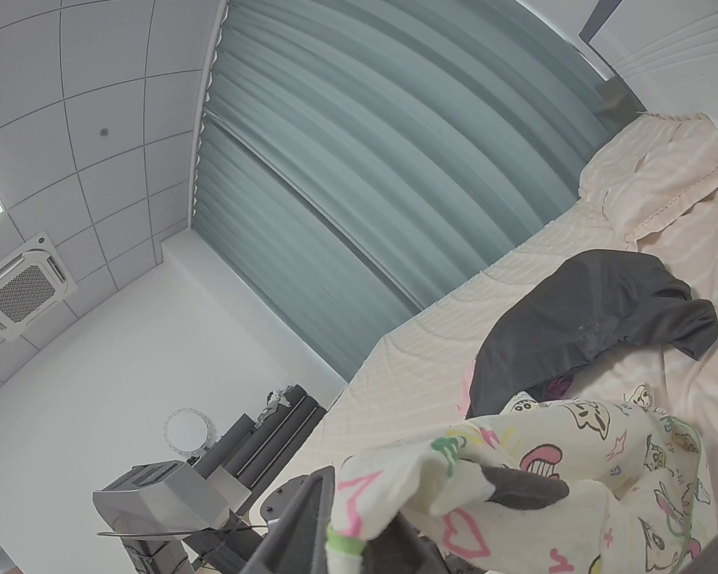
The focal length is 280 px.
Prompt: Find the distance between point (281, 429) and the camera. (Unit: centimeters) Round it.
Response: 253 cm

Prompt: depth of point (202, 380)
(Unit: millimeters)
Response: 2685 mm

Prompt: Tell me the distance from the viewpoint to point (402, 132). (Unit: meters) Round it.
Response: 1.48 m

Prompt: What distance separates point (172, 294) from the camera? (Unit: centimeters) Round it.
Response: 301 cm

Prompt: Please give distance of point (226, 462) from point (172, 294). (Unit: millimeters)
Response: 2134 mm

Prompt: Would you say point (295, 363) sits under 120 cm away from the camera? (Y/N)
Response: N

